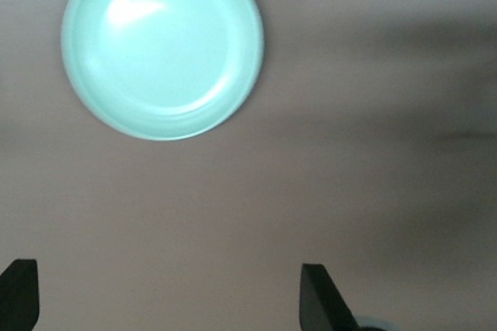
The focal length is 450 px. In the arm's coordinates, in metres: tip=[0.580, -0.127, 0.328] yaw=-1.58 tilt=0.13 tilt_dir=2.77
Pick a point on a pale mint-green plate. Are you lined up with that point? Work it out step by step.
Pale mint-green plate: at (162, 31)
Going straight down, the gripper lands at: (202, 114)
Offset right in the image ~ -0.040 m
Offset up in the image ~ 0.088 m
Image right, in the arm's axes = (cos(yaw), sin(yaw)) = (cos(-1.58), sin(-1.58)) = (-0.009, -1.000)
Image up, in the arm's axes = (-sin(yaw), cos(yaw)) = (1.000, -0.009)
Move = offset right * image right + offset up * image up = -0.040 * (-0.009, -1.000) + 0.088 * (1.000, -0.009) = (0.088, 0.039) m
Goal = tip + move = (0.580, -0.127) + (0.088, 0.039) = (0.668, -0.088) m
Length of the move = sqrt(0.088**2 + 0.039**2) = 0.096 m
Lined up (within 0.02 m)? 0.096 >= 0.02, so no
